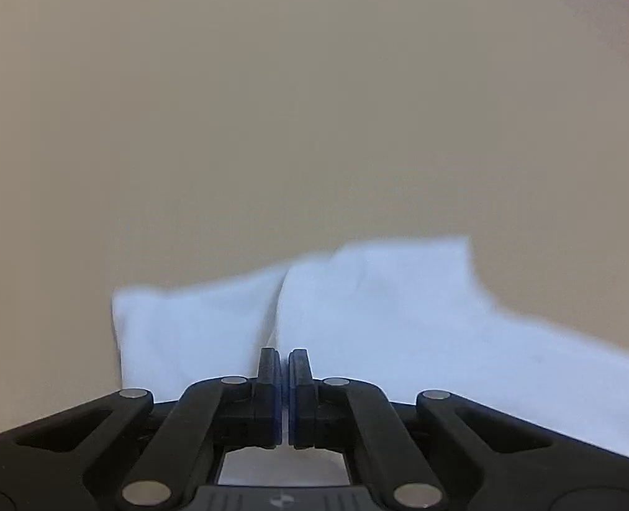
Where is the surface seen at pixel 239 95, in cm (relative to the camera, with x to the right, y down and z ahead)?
(-5.7, -12.4, 33.8)

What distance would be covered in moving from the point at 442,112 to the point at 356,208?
149 mm

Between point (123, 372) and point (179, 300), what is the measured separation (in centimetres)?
4.9

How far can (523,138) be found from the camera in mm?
399

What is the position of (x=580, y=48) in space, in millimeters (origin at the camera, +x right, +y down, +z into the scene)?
(411, -311, 565)

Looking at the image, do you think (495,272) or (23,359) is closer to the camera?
(23,359)

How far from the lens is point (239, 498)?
0.197 ft

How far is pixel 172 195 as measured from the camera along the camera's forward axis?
28.2 centimetres

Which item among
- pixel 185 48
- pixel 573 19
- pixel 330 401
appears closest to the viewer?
pixel 330 401

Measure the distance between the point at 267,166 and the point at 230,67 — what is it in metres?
0.11

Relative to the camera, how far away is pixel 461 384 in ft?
0.82

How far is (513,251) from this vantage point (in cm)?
32.6

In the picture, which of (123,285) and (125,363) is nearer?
(125,363)

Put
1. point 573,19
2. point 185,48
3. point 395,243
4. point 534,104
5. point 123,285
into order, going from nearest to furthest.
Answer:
point 123,285 → point 395,243 → point 185,48 → point 534,104 → point 573,19

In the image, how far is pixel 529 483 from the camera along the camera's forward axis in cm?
6.1

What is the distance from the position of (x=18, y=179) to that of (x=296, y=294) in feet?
0.66

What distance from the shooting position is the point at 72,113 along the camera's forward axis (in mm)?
296

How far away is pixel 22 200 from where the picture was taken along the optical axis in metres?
0.25

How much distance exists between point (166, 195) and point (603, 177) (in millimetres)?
422

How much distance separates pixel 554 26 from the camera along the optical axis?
57.7 cm

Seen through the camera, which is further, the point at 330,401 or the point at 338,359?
the point at 338,359

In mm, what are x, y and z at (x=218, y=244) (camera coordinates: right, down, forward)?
(-57, -6, 273)

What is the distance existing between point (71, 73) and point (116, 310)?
0.709 feet
